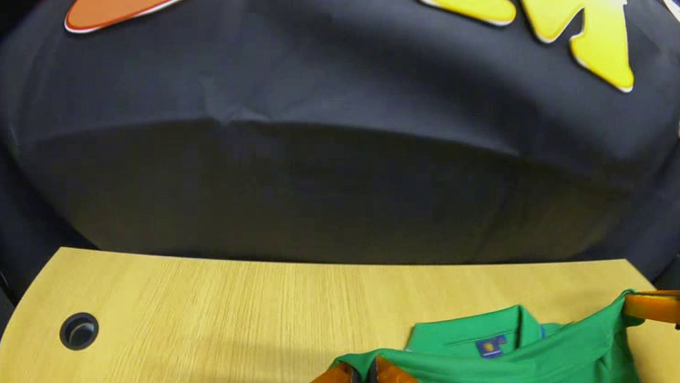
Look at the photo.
depth at the black cloth wall at x=336, y=166: 26.0 centimeters
farther of the spot at x=540, y=75 and the wooden table at x=200, y=339: the spot at x=540, y=75
Euclidean the collar at x=491, y=339–the wooden table at x=200, y=339: 27.8 centimeters
the spot at x=540, y=75 to the black cloth wall at x=336, y=166 straight line: 24.0 centimeters
the spot at x=540, y=160 depth estimate: 27.7 centimeters
the collar at x=491, y=339 observed depth: 22.4 centimeters
the spot at x=289, y=146 distance from viewpoint: 24.6 centimeters
estimated depth of the spot at x=590, y=129: 26.3 centimeters
